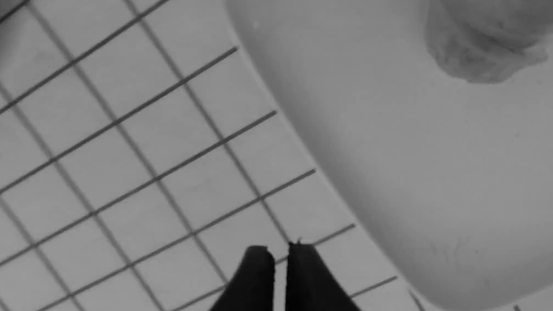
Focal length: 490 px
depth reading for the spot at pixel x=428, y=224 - 0.268 m
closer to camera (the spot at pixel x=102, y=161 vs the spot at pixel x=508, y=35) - the spot at pixel x=508, y=35
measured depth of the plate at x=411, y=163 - 0.262 m
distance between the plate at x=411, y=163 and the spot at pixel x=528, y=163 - 0.058 m
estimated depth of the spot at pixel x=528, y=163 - 0.256 m
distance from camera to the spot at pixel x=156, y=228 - 0.292 m
